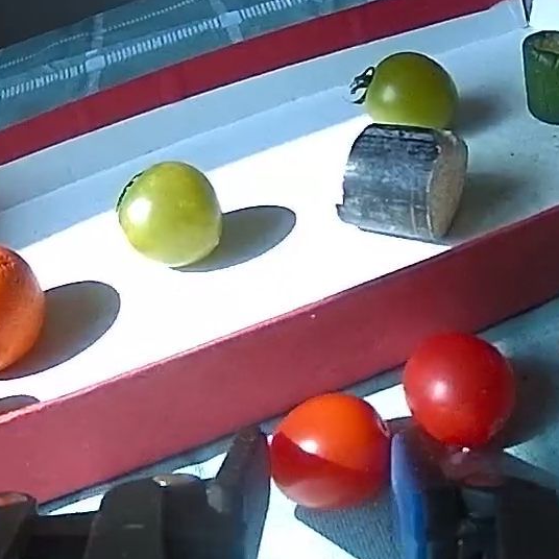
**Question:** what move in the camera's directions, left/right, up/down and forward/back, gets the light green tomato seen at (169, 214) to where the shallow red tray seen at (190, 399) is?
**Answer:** Right: 0.018 m, down: 0.047 m and back: 0.062 m

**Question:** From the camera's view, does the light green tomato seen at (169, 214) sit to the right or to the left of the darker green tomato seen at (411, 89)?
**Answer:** Left

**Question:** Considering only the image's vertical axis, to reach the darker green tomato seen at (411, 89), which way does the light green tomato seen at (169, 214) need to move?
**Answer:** Up

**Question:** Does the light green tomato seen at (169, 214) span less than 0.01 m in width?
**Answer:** No

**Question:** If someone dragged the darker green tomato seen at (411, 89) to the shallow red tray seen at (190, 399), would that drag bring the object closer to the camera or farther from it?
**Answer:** Closer

